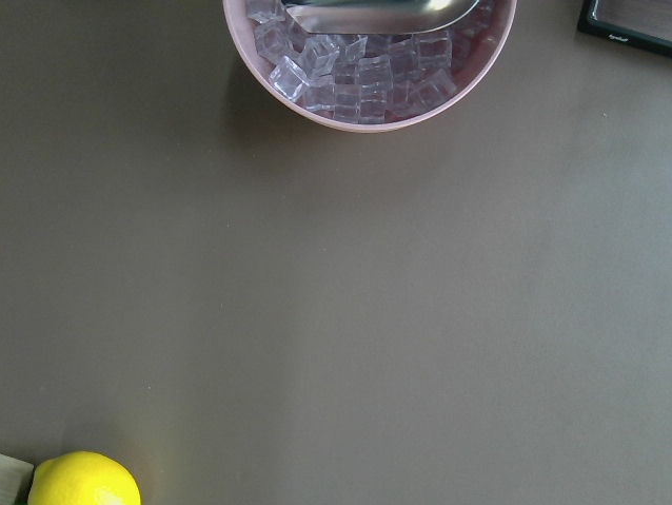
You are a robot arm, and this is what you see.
Between the surface at <5, 196> and the surface at <411, 51>, the one more in the foreground is the surface at <411, 51>.
The surface at <620, 323> is at a depth of 421 mm.
The camera's distance to the surface at <127, 308> comes out to 427 mm.
The camera is separated from the surface at <327, 389> by 424 mm.
A straight line from the surface at <620, 323> to the surface at <195, 43> would be 444 mm long.
